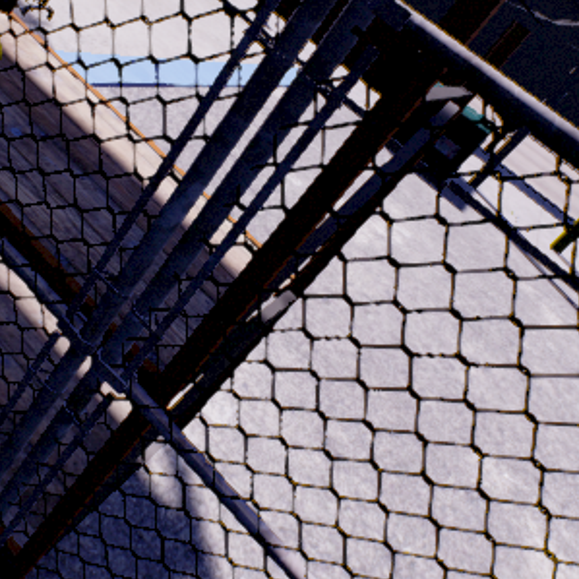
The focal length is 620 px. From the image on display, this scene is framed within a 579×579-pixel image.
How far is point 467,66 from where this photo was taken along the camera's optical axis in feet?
3.37

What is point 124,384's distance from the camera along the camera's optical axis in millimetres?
1497

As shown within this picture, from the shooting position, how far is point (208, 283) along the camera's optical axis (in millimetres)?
2159

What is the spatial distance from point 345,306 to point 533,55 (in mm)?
11465

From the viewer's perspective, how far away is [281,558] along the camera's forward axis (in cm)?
147

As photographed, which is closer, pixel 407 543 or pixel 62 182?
pixel 62 182

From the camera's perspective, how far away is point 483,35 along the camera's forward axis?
14.2 metres

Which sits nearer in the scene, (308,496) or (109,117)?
(109,117)

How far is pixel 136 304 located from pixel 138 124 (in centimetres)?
421

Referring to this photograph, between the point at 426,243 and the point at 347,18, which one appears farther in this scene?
the point at 426,243

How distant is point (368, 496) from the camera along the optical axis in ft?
12.1

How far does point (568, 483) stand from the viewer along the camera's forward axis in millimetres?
5362

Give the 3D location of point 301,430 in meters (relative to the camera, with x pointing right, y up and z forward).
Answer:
(0.04, -0.77, 3.71)

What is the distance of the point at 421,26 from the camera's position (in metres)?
1.03

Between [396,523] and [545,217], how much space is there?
35.3 ft

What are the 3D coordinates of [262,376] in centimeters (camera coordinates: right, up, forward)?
(-19, -50, 383)

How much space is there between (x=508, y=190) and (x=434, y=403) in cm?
916

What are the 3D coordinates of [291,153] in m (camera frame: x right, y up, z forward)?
(0.00, 0.26, 1.17)

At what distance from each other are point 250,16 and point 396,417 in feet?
29.7

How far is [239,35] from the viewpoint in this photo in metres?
9.83

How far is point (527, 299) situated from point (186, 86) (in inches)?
201

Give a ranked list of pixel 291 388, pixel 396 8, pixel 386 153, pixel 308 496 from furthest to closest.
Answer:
pixel 386 153, pixel 291 388, pixel 308 496, pixel 396 8

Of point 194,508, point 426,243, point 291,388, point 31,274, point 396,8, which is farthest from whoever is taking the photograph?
point 426,243
